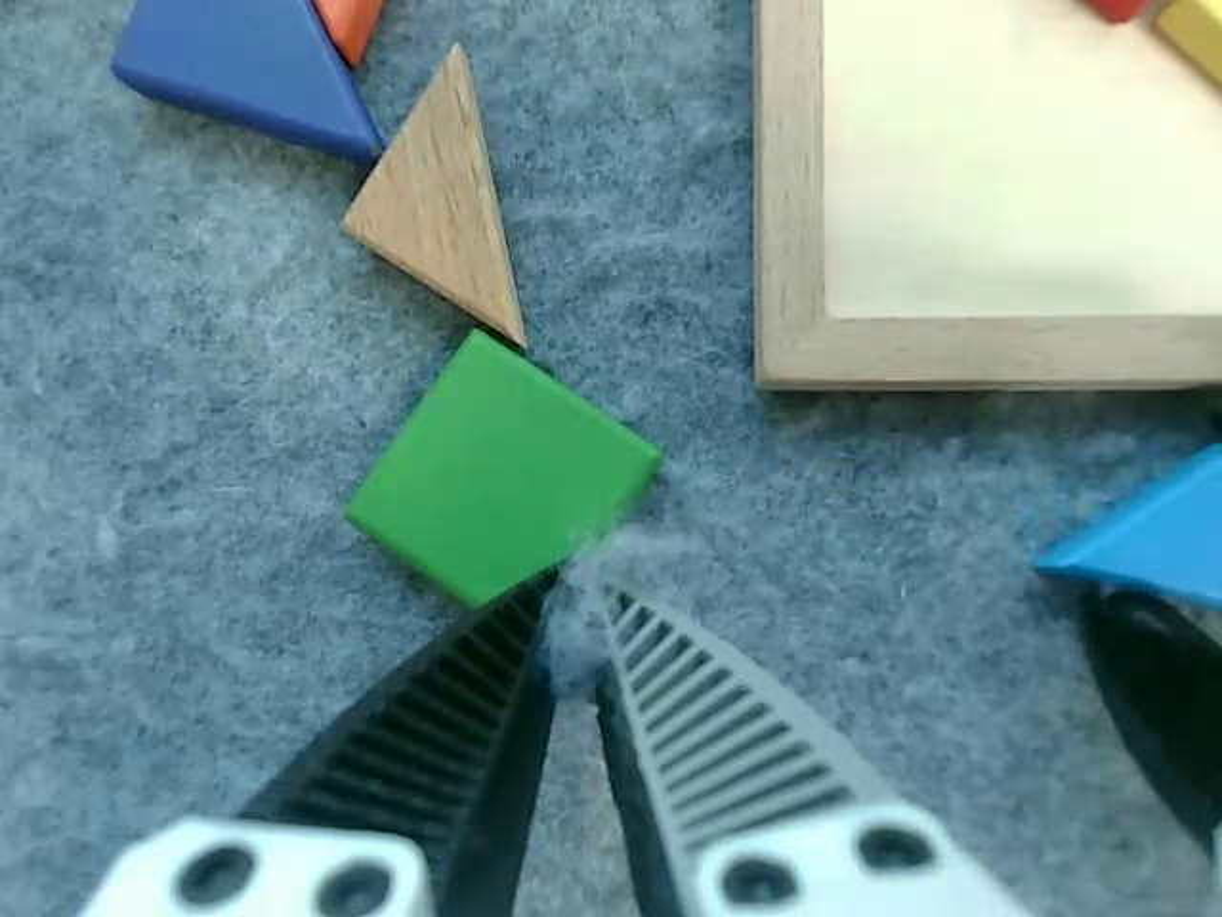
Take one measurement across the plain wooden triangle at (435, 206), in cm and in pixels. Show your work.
Real span ~ 2.4 cm
Edge pixels: (345, 226), (496, 194)
Span in pixels = sqrt((496 - 345)**2 + (226 - 194)**2) = 154 px
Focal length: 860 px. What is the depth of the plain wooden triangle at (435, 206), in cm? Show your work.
Distance = focal length * real span / span in pixels = 860 * 2.4 / 154 = 13.4 cm
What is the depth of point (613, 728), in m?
0.10
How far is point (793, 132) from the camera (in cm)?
13.2
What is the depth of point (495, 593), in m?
0.13
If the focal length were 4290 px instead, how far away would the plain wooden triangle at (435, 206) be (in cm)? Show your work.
Distance = focal length * real span / span in pixels = 4290 * 2.4 / 154 = 66.9 cm
